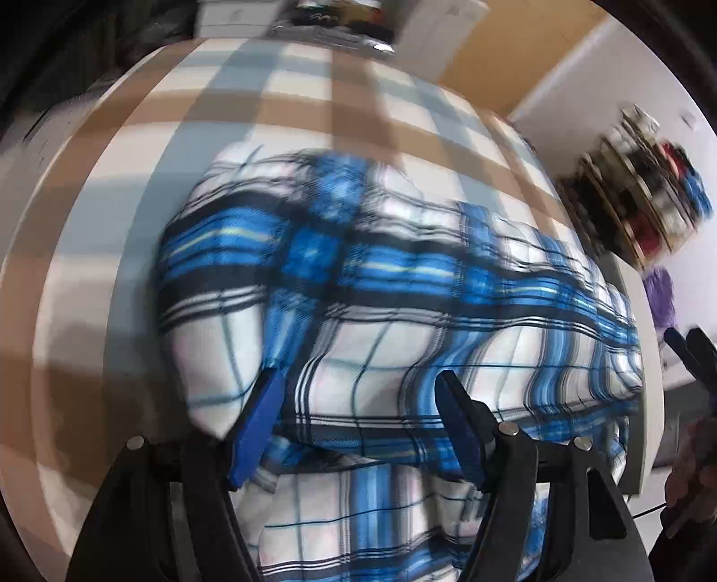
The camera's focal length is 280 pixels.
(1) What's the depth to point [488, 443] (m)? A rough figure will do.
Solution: about 0.07 m
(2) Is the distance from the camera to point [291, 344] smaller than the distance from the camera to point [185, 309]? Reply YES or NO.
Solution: NO
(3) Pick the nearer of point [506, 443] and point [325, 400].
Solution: point [506, 443]
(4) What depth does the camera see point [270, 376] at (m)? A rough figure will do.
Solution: about 0.09 m
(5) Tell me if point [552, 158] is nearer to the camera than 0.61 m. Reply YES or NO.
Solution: NO
